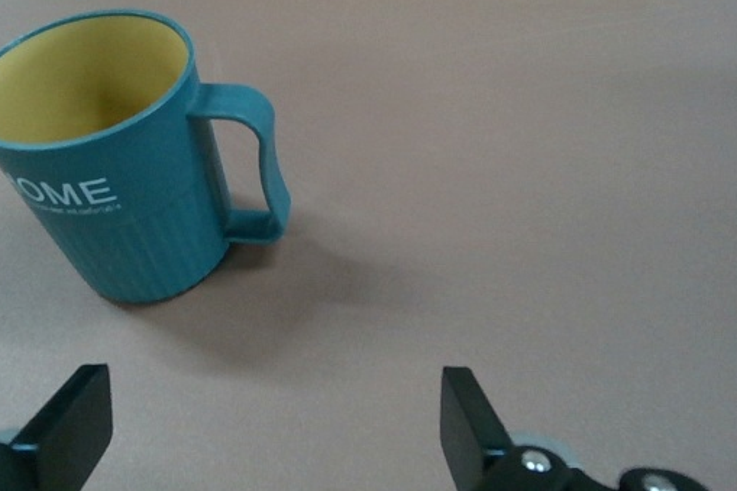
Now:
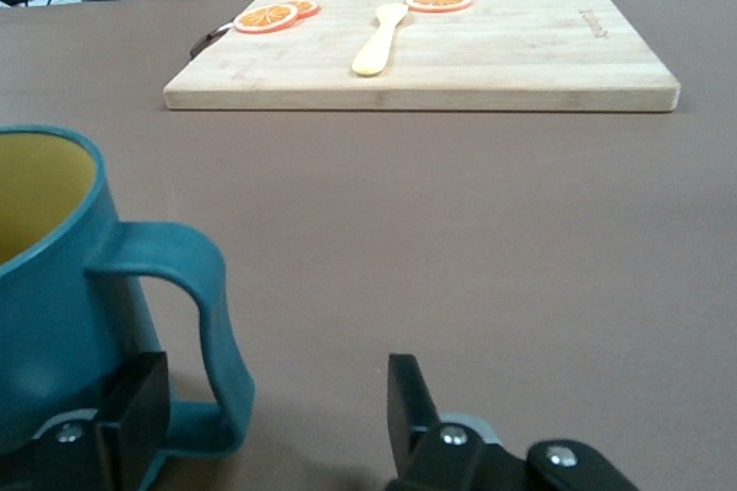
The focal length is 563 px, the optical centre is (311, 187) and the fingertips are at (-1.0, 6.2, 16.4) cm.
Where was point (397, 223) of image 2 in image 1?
[405, 87]
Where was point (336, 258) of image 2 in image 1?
[354, 113]
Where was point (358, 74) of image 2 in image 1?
out of view
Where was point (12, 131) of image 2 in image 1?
[115, 13]
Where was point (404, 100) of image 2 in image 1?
out of view
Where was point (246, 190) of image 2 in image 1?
[279, 54]
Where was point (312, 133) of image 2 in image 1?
[334, 4]
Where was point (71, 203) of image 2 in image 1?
[169, 70]
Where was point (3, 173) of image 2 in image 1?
[110, 45]
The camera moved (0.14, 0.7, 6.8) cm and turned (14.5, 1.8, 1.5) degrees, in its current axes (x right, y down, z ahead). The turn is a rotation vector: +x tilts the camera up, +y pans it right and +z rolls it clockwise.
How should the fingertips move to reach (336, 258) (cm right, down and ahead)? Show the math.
In image 1: (354, 113)
Lens distortion: small
Corrected for the turn = (354, 113) rotated by (-14.5, -1.8, -1.5) degrees = (336, 255)
Shift in y = 255 - 258 = -3 px, too small to triangulate
Estimated depth: about 25.1 cm
Right of the camera = (x - centre x) * depth / focal length = (336 - 311) * 25.1 / 563 = 1.1 cm
Down from the camera = (y - centre y) * depth / focal length = (258 - 187) * 25.1 / 563 = 3.2 cm
Offset = (right, down, depth) - fingertips = (1.1, 3.2, 25.1) - (-1.0, 6.2, 16.4) = (2.1, -3.0, 8.7) cm
If I closed now, would that point be between the fingertips? no
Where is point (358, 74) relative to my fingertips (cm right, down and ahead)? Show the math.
In image 1: out of view, so can't triangulate
Estimated depth: about 38.3 cm
Right of the camera = (x - centre x) * depth / focal length = (358 - 311) * 38.3 / 563 = 3.2 cm
Down from the camera = (y - centre y) * depth / focal length = (74 - 187) * 38.3 / 563 = -7.7 cm
Offset = (right, down, depth) - fingertips = (3.2, -7.7, 38.3) - (-1.0, 6.2, 16.4) = (4.2, -13.9, 21.9) cm
If I closed now, would that point be between the fingertips? no
